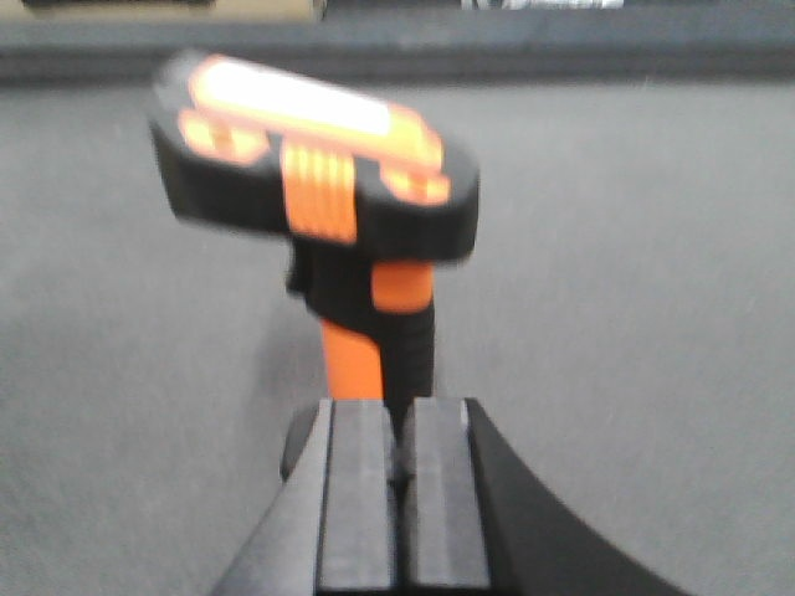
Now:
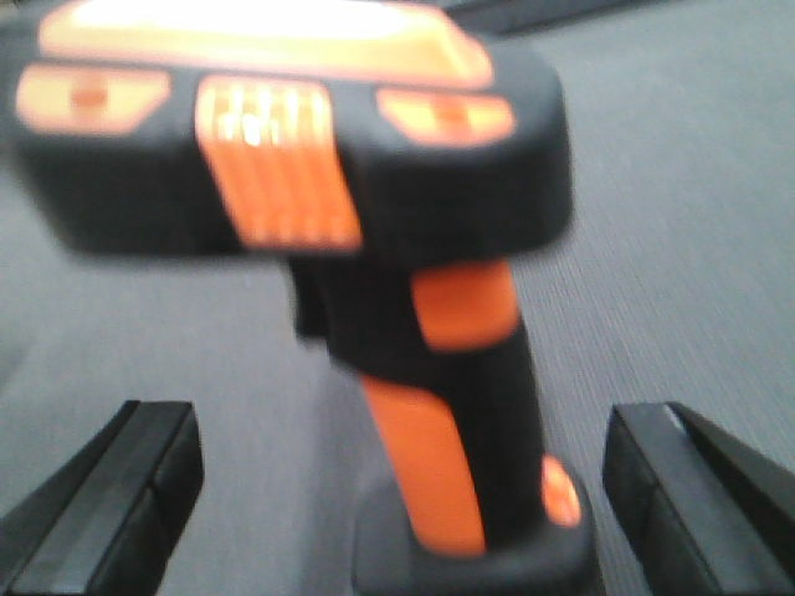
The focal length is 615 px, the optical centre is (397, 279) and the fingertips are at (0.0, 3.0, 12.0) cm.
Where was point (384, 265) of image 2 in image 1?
[365, 255]
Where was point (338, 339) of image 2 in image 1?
[317, 294]
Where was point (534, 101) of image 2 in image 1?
[463, 184]
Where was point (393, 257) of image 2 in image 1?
[371, 252]
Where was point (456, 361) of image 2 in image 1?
[388, 319]
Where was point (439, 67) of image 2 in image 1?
[414, 157]
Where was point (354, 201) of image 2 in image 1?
[357, 220]
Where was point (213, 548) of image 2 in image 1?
[167, 442]
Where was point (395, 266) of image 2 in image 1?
[369, 256]
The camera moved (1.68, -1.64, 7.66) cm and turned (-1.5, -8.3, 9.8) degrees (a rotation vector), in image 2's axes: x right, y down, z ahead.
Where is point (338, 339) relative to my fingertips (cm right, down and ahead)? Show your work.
In image 1: (317, 294)
Lens distortion: small
With the camera's turn undone = (317, 294) rotated by (1.5, 8.3, -9.8) degrees = (408, 284)
Shift in x = 408 − 338 = 70 px
Pixels from centre = 408 − 397 = 11 px
Depth = (focal length × move right − pixels from centre × move ahead) / shift = (615 × 1.68 − 11 × 7.66) / 70 = (1033.2 − 84.26) / 70 = 948.94 / 70 = 13.6 cm
Right of the camera = (x − centre x) × depth / focal length = (338 − 397) × 13.6 / 615 = -1.3 cm
Down from the camera = (y − centre y) × depth / focal length = (339 − 279) × 13.6 / 615 = 1.3 cm
Offset = (right, down, depth) − fingertips = (-1.3, 1.3, 13.6) − (0.0, 3.0, 12.0) = (-1.3, -1.7, 1.6) cm
If I closed now, would that point be between the fingertips? no
